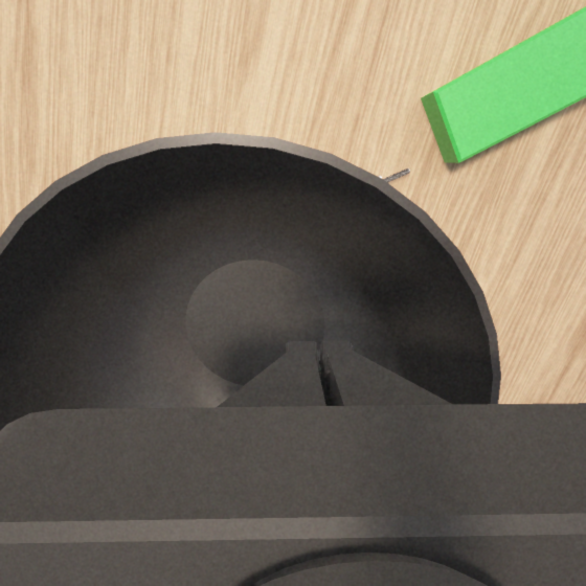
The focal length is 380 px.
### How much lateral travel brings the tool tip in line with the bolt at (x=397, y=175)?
right: 0.045 m

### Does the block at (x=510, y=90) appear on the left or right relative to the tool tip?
right

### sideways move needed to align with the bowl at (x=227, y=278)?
left: 0.043 m

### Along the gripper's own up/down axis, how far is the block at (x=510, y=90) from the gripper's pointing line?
up: 0.091 m

